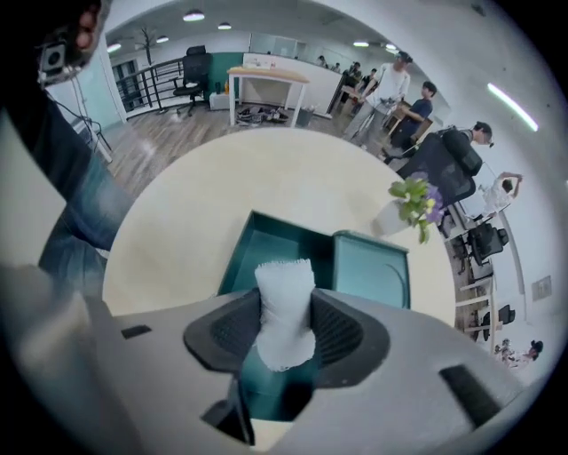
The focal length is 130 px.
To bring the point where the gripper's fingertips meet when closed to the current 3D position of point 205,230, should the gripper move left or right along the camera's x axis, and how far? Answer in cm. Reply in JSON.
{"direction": "left", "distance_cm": 12.2}

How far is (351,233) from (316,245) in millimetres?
63

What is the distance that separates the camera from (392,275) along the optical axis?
157mm

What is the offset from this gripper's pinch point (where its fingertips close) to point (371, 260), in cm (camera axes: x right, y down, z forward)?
(12.4, -0.3, 5.3)

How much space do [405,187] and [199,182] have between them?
0.40 metres

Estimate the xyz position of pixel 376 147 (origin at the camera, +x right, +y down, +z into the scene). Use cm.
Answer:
(212.7, -176.5, 249.2)

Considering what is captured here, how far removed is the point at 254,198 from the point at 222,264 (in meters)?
0.13

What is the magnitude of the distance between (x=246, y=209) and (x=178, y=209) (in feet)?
0.41

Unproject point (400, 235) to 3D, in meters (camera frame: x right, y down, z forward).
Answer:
(0.308, 0.029, 0.290)

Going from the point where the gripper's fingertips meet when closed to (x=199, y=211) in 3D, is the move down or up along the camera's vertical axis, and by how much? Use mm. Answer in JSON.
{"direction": "up", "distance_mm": 76}

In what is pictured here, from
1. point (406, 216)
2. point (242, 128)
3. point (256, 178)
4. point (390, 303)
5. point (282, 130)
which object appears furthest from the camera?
point (242, 128)

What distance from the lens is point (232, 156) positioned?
0.942ft

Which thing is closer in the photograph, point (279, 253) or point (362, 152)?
point (279, 253)

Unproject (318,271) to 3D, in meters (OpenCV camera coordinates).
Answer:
(0.052, 0.074, 0.199)

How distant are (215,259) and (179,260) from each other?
0.06 meters

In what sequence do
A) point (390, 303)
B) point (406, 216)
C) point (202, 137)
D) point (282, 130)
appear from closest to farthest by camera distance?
point (390, 303)
point (406, 216)
point (282, 130)
point (202, 137)

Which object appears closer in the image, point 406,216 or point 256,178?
point 406,216

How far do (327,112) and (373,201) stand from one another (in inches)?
132.76

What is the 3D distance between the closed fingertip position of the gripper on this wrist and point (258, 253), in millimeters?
96

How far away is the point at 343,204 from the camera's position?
0.29 meters

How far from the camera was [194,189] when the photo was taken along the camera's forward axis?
22.7 cm

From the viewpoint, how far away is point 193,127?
149.5 centimetres

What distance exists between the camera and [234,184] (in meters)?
0.25

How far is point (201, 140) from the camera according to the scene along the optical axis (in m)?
1.38

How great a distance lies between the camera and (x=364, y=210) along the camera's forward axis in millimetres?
300

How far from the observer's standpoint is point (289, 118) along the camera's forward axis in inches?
80.47

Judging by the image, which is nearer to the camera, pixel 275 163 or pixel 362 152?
pixel 275 163
